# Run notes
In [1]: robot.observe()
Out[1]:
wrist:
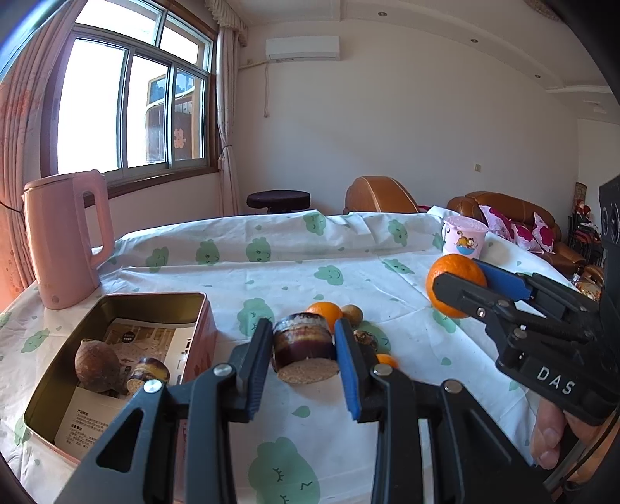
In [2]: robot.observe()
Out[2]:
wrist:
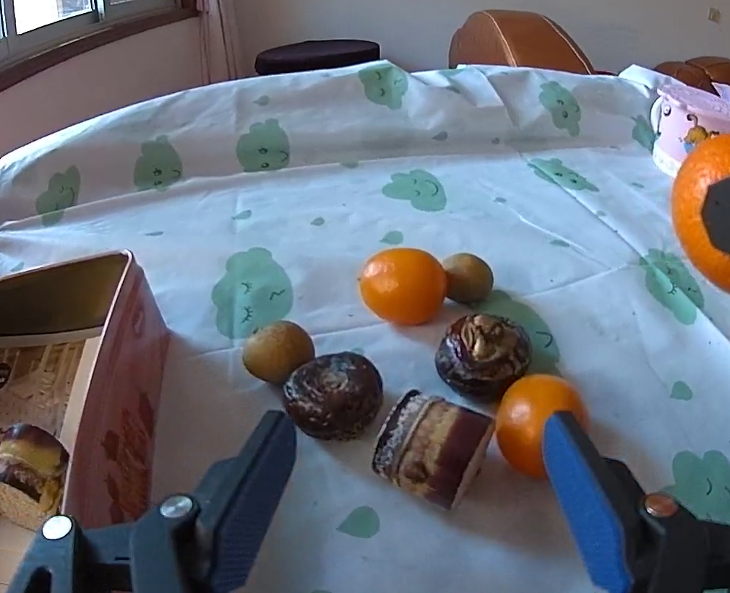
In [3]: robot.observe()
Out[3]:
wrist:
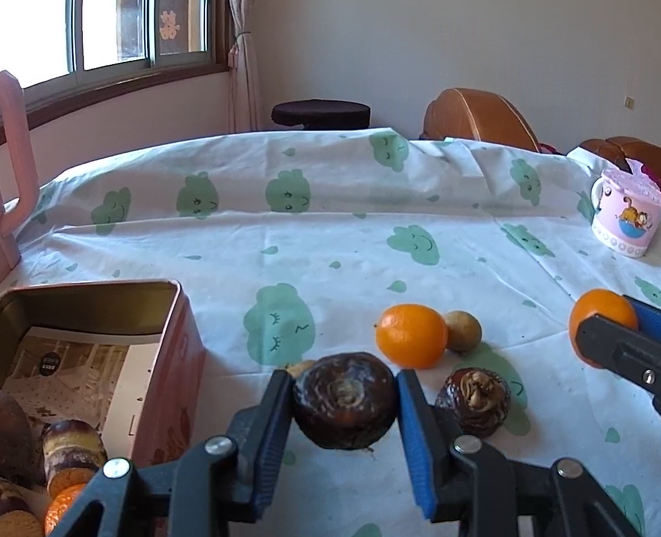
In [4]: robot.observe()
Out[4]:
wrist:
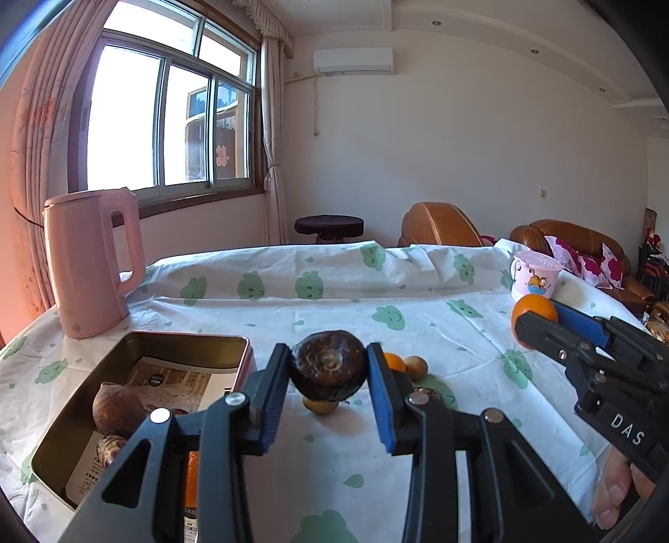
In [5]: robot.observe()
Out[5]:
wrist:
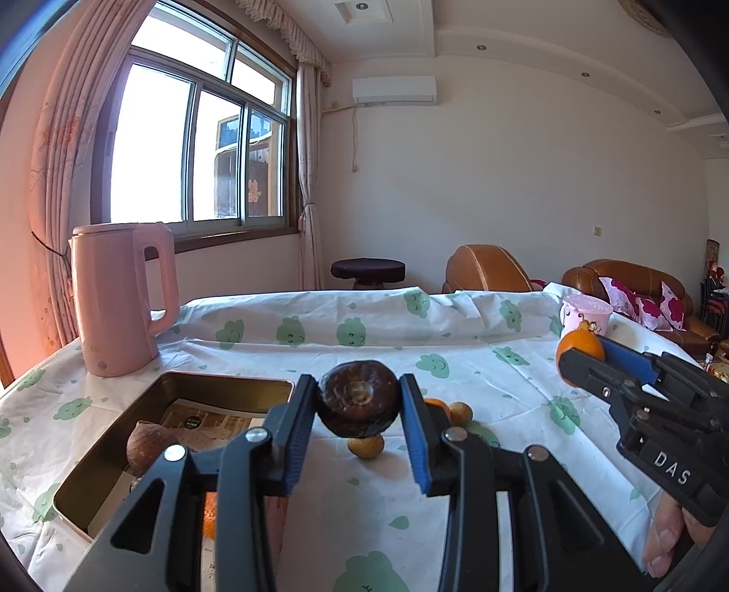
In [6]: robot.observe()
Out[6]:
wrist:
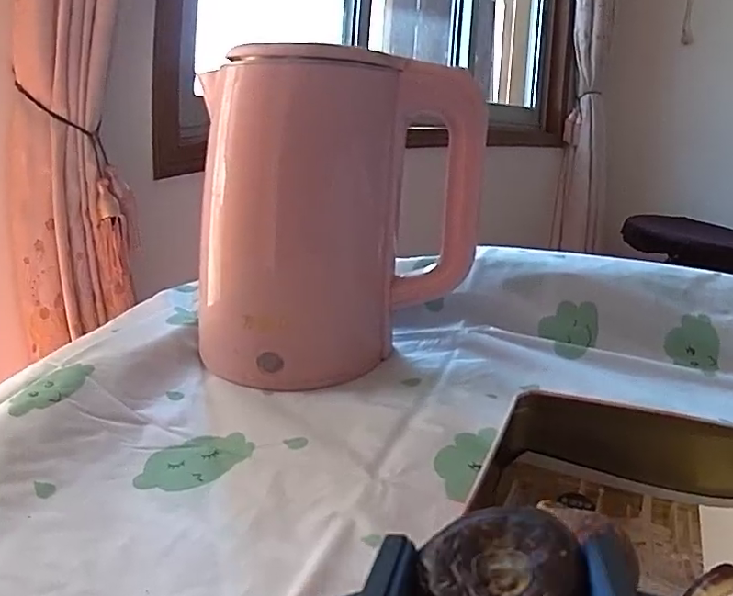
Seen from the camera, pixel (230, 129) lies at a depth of 0.329 m.
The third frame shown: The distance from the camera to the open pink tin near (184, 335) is 0.157 m.
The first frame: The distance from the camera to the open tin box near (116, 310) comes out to 0.223 m.
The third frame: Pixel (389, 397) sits 0.106 m from the camera.
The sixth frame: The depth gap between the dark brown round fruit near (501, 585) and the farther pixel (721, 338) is 0.269 m.
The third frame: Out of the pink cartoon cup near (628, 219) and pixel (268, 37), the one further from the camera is pixel (268, 37).
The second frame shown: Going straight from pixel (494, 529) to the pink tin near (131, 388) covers 0.140 m.
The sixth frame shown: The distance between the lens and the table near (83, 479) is 0.257 m.
